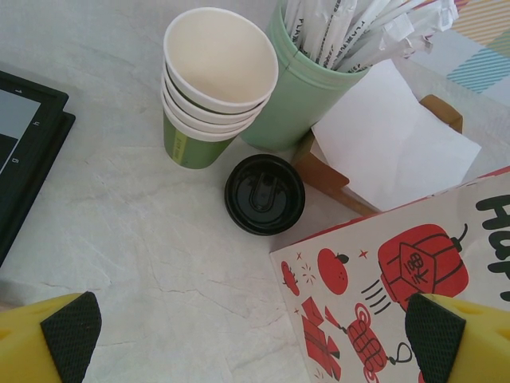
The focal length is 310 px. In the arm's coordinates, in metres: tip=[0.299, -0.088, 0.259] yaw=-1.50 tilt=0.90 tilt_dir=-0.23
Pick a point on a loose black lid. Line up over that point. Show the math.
Loose black lid: at (264, 194)
Going straight down, the gripper lands at: (164, 318)
Gap right in the image ≈ 0.098 m
Gap up in the image ≈ 0.132 m
Image right, in the arm's axes = (cos(yaw), sin(yaw)) = (cos(-1.50), sin(-1.50)) = (0.071, -0.997)
Image up, in the arm's axes = (-sin(yaw), cos(yaw)) = (0.997, 0.071)
Move = gap right × image right + gap up × image up = 0.098 × (0.071, -0.997) + 0.132 × (0.997, 0.071) = (0.139, -0.088) m
New position = tip + move = (0.299, -0.088) + (0.139, -0.088) = (0.438, -0.176) m
Distance to move = √(0.139² + (-0.088)²) = 0.165 m
Lined up before the move (within 0.02 m)? 0.165 ≥ 0.02, so no
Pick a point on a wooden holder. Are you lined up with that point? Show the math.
Wooden holder: at (390, 148)
Going straight down, the gripper lands at: (164, 318)
Gap right in the image ≈ 0.269 m
Gap up in the image ≈ 0.208 m
Image right, in the arm's axes = (cos(yaw), sin(yaw)) = (cos(-1.50), sin(-1.50)) = (0.071, -0.997)
Image up, in the arm's axes = (-sin(yaw), cos(yaw)) = (0.997, 0.071)
Move = gap right × image right + gap up × image up = 0.269 × (0.071, -0.997) + 0.208 × (0.997, 0.071) = (0.226, -0.253) m
New position = tip + move = (0.299, -0.088) + (0.226, -0.253) = (0.525, -0.341) m
Distance to move = √(0.226² + (-0.253)²) = 0.339 m
Lined up (within 0.02 m)? 0.339 ≥ 0.02, so no
